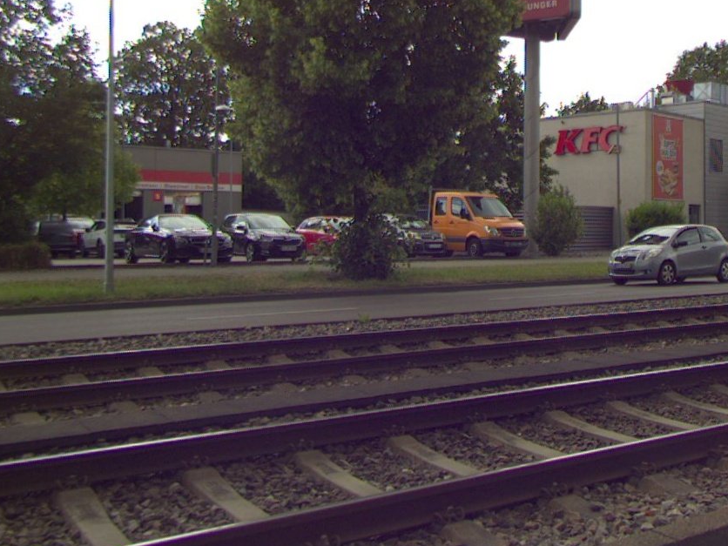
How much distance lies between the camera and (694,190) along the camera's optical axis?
44.7 meters

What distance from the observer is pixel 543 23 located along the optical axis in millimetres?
33955

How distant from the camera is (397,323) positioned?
9913 millimetres

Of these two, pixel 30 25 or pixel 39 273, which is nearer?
pixel 39 273

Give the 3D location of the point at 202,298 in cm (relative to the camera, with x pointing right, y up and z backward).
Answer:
(-304, -44, -1669)

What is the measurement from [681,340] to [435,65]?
43.9 ft

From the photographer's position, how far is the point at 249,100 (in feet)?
63.8

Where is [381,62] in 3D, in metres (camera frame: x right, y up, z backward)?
(0.41, 4.46, -18.69)

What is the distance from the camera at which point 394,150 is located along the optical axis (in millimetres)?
20991

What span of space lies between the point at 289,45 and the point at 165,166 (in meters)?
48.4

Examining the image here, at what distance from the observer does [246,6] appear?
1799 cm

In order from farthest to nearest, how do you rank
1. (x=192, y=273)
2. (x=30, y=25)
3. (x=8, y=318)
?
(x=30, y=25), (x=192, y=273), (x=8, y=318)

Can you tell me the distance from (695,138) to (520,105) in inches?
673

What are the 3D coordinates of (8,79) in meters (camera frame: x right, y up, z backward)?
(-8.64, 4.56, -21.41)

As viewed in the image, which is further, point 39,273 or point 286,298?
point 39,273

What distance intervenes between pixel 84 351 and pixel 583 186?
38515mm

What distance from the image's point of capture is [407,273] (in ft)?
67.5

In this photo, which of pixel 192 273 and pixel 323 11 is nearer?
pixel 323 11

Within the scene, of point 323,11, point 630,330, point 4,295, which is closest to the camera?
point 630,330

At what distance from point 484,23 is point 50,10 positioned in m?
12.0

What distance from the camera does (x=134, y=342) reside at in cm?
904

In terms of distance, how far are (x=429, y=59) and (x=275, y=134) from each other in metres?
4.42

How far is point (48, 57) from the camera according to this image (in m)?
21.5
